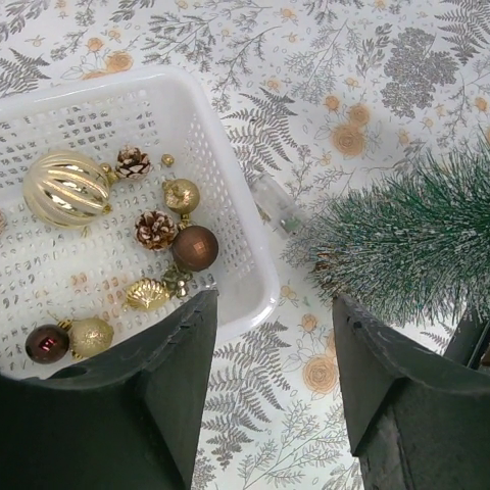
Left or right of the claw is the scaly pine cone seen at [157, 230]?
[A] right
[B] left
B
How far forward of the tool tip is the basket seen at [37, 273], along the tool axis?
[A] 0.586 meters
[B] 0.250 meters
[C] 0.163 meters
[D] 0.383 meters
C
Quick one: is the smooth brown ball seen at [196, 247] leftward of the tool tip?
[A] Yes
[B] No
A
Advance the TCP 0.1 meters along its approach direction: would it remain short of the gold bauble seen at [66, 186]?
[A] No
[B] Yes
B
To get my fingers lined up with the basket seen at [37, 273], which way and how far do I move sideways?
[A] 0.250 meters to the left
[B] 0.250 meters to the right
A
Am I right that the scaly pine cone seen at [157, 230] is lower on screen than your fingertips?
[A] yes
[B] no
B
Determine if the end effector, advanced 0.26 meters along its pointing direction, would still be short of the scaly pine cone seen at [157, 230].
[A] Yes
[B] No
B
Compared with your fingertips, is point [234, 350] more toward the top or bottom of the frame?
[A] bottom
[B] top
A
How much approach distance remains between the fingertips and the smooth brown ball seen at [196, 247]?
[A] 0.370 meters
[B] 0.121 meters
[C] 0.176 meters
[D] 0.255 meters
C
